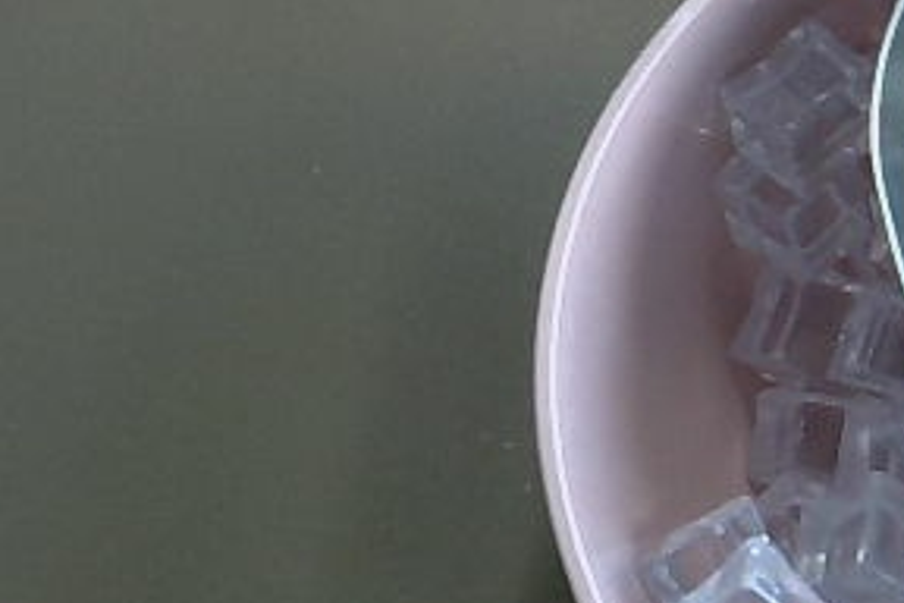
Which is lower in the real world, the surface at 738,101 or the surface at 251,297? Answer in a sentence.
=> It's the surface at 251,297.
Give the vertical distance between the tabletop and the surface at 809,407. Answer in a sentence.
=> It's 1.2 inches up.
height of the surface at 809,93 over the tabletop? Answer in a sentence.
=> It's 2.7 inches up.
